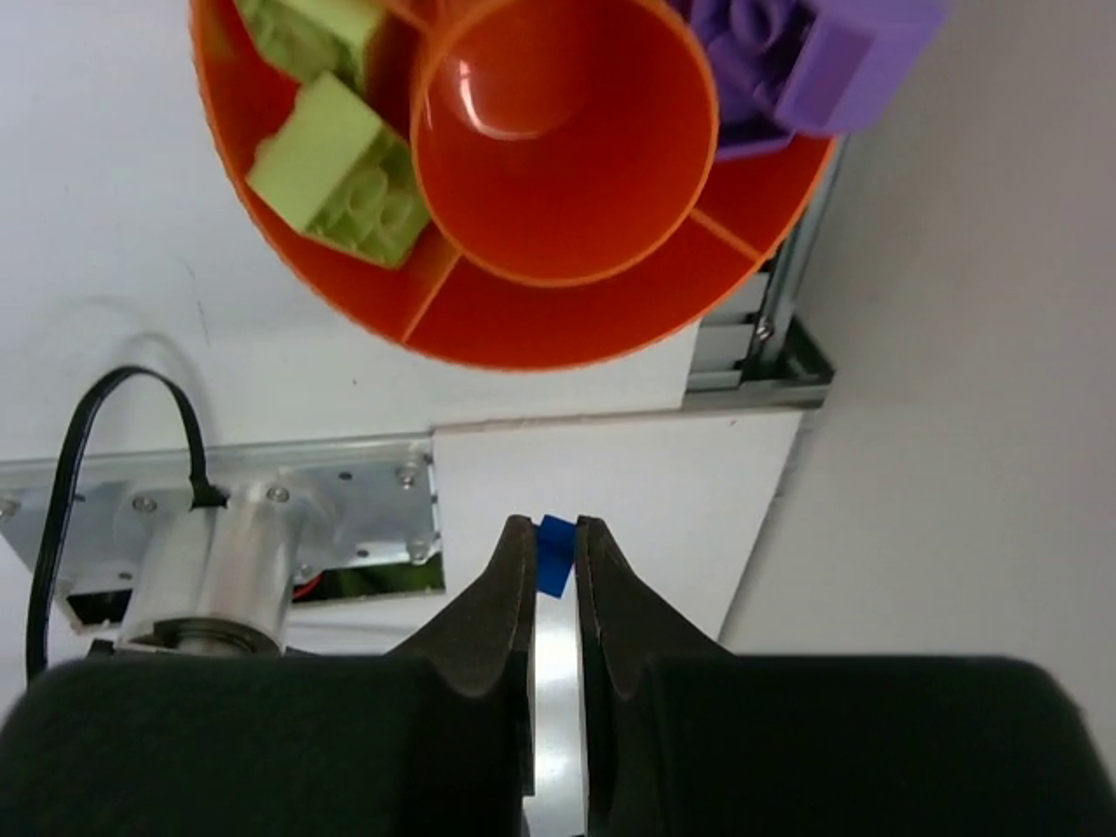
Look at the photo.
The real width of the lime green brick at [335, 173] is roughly 3.1cm.
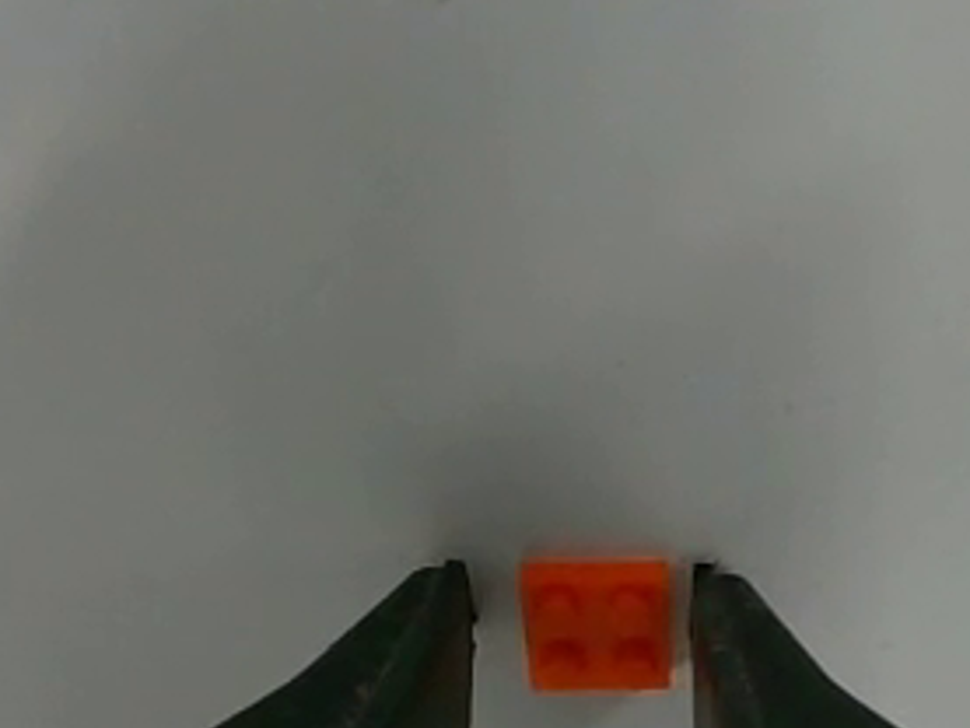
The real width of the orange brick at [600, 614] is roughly 1.5cm.
